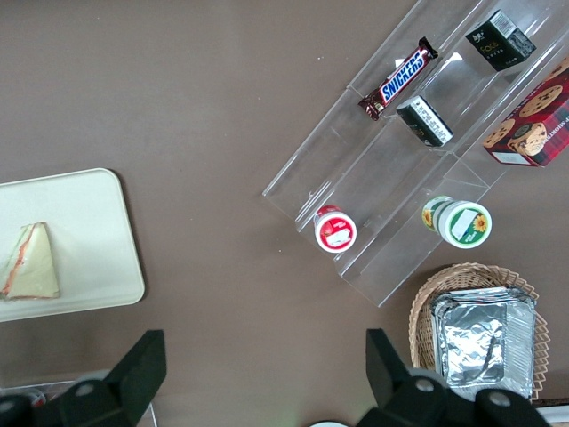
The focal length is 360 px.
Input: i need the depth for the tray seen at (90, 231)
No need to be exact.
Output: Somewhere near 621 millimetres.
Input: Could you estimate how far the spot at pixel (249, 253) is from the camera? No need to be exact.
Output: 622 millimetres, roughly.
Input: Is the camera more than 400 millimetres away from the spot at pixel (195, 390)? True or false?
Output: true
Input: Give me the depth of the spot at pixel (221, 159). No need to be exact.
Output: Maybe 593 millimetres.
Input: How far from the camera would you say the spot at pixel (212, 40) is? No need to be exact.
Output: The camera is 558 millimetres from the spot at pixel (212, 40).
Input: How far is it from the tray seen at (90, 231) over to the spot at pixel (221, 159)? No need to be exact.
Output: I get 266 millimetres.
